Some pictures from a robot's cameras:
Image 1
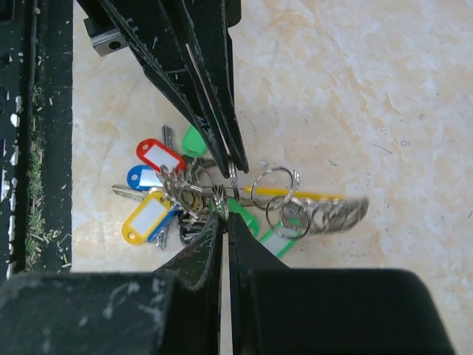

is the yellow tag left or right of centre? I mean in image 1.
Left.

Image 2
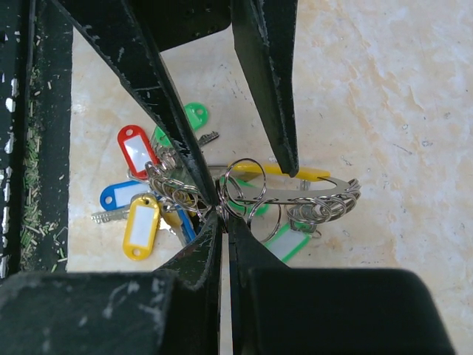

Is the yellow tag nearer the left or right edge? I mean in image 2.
Left.

